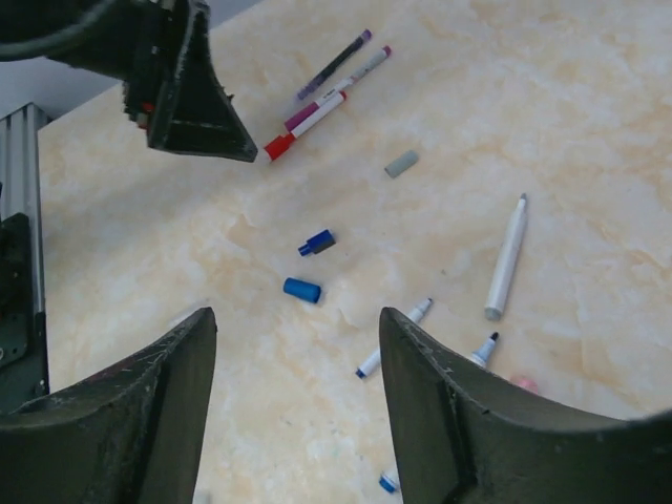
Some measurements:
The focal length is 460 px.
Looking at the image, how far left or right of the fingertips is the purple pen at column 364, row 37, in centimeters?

6.5 centimeters right

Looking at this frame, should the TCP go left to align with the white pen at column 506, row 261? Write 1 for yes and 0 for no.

0

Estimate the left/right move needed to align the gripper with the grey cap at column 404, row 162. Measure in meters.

0.092 meters right

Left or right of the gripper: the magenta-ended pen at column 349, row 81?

right

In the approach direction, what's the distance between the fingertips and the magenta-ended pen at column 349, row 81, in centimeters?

around 37.3 centimeters

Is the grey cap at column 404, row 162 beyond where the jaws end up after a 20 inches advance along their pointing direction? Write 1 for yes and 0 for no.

0

